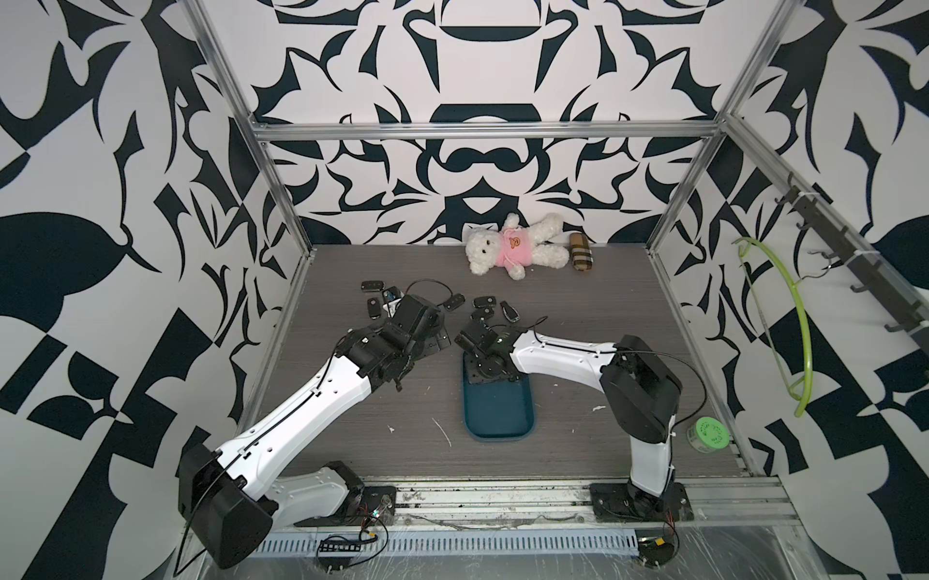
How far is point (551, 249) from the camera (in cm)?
110.3
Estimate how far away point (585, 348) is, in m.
0.561
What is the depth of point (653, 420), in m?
0.491
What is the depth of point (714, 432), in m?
0.809
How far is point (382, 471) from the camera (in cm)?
80.3
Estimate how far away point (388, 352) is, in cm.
51.7
